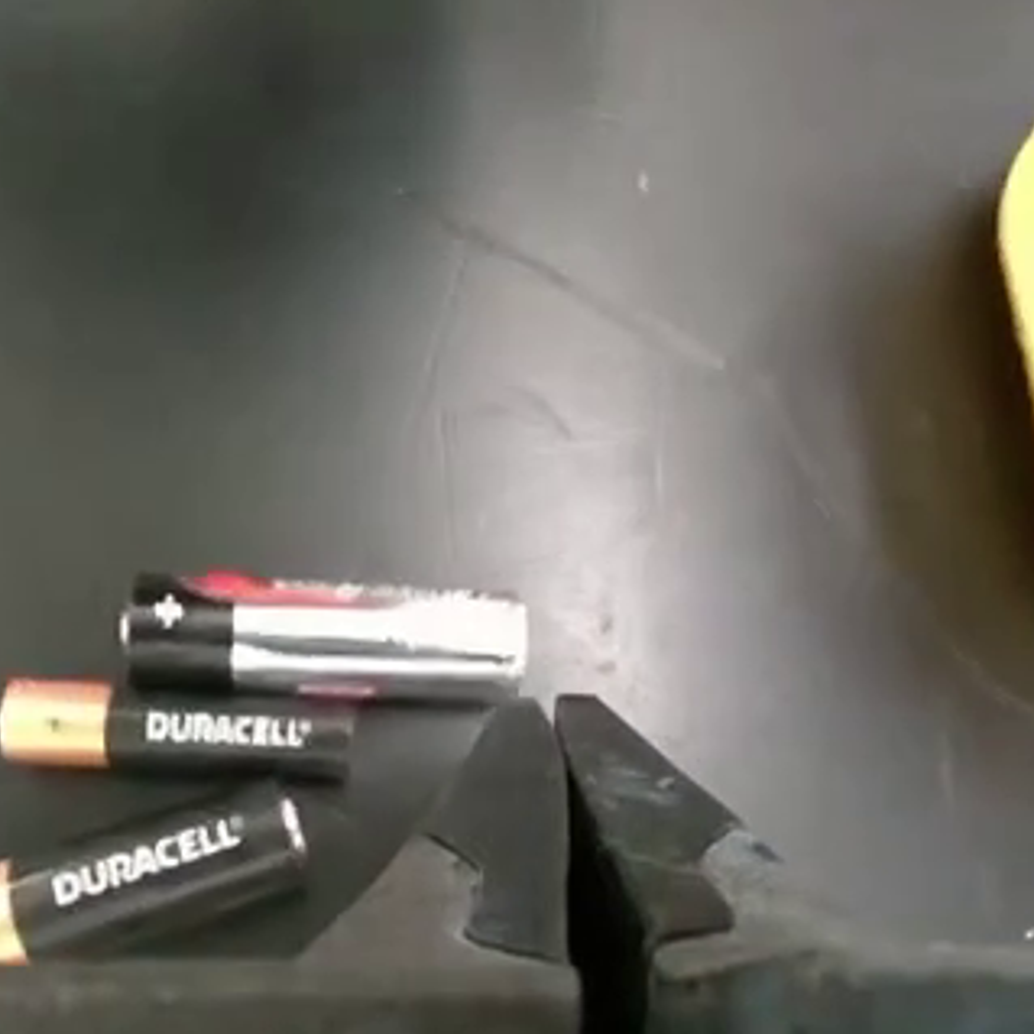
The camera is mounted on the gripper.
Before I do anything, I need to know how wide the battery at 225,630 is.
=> 0.013 meters
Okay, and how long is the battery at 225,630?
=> 0.047 meters
